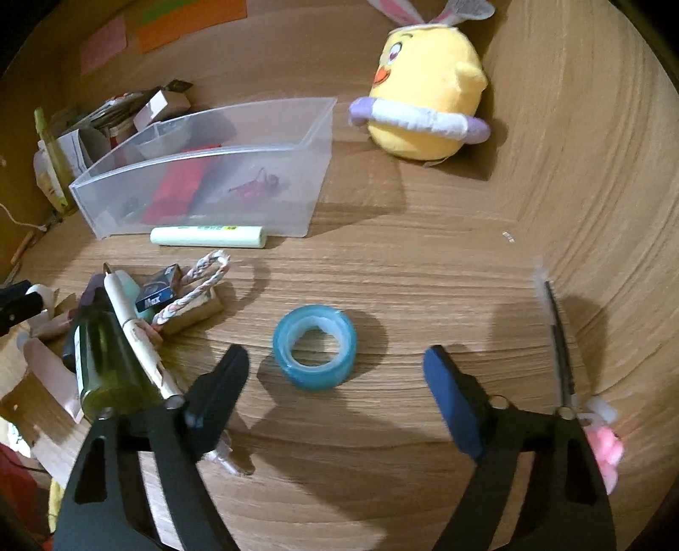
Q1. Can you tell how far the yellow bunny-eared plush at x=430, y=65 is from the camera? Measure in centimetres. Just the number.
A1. 17.2

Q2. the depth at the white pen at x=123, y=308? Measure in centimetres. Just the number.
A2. 10.7

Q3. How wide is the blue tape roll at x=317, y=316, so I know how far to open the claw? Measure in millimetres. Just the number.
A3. 38

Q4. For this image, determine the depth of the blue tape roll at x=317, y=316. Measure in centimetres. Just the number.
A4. 12.6

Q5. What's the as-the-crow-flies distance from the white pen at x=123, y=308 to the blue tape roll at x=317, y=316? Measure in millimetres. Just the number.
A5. 106

